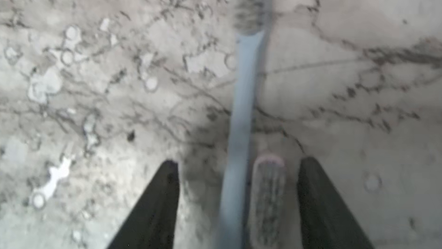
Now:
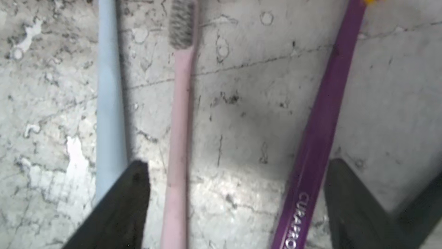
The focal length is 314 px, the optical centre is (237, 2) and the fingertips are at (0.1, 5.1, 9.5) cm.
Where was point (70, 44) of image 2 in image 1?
[104, 194]
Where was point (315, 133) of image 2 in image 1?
out of view
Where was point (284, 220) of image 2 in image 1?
out of view
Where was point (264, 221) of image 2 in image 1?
out of view
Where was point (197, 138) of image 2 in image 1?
out of view
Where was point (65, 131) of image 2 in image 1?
out of view
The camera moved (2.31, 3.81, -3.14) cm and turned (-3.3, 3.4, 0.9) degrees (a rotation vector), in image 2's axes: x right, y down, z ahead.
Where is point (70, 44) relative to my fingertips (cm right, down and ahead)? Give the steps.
Match in image 1: (104, 194)
Lens distortion: small
Corrected for the turn = (104, 194) rotated by (3.3, -3.4, -0.9) degrees = (89, 177)
Disparity in y = 177 - 44 = 133 px
Pixels from centre = 177 - 2 = 175 px
Depth = (focal length × move down - pixels from centre × move ahead) / disparity = (314 × 3.81 - 175 × (-3.14)) / 133 = (1196.34 - (-549.5)) / 133 = 1745.84 / 133 = 13.1 cm
Right of the camera ≈ -6.9 cm
Down from the camera ≈ 1.6 cm
Offset = (right, down, depth) - fingertips = (-6.9, 1.6, 13.1) - (0.1, 5.1, 9.5) = (-7.0, -3.5, 3.6) cm
Between the fingers? no
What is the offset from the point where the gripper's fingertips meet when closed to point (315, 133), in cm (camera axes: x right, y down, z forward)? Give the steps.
Match in image 1: out of view, so can't triangulate
Estimated depth ≈ 12.2 cm
Right of the camera ≈ 3.0 cm
Down from the camera ≈ 4.7 cm
Offset = (right, down, depth) - fingertips = (3.0, 4.7, 12.2) - (0.1, 5.1, 9.5) = (2.9, -0.4, 2.7) cm
Between the fingers? no
